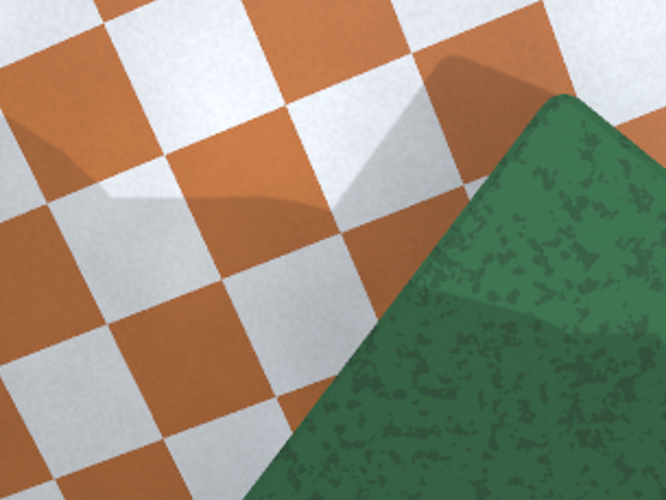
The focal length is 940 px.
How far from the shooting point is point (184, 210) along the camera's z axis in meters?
0.153

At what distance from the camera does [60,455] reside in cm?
16.5

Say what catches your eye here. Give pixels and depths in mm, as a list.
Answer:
- sponge (540, 494): 111 mm

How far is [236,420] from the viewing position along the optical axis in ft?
0.513

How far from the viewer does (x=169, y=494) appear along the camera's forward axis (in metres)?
0.161

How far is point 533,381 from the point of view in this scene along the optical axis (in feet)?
0.358

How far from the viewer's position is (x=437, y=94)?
0.141 metres

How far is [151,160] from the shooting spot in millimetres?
153
